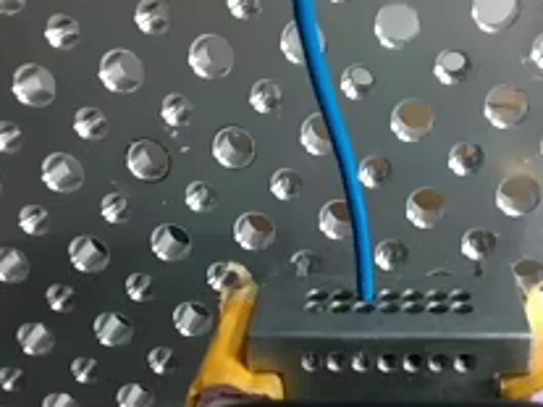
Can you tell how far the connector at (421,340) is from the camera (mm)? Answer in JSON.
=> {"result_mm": 110}
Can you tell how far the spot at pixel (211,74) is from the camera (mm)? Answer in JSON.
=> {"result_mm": 172}
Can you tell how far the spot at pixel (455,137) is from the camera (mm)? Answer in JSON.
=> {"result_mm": 166}
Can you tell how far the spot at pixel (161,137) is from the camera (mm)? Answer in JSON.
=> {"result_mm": 179}
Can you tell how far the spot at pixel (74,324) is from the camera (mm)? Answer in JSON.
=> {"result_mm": 200}
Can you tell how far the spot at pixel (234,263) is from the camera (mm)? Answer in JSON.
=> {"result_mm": 187}
